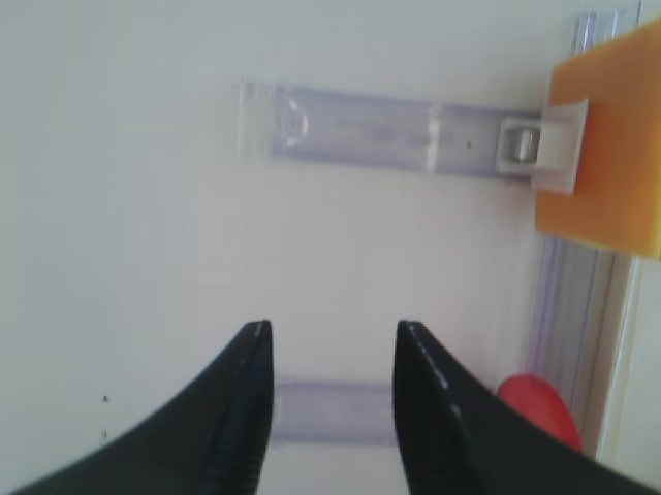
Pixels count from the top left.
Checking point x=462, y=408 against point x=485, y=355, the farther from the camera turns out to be point x=485, y=355.
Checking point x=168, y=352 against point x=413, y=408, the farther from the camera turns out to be point x=168, y=352.
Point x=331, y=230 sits 26.8 centimetres from the camera.
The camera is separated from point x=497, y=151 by 26.7 centimetres.
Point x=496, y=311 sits 28.1 centimetres from the camera.
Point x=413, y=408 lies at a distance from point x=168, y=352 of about 20.1 centimetres.
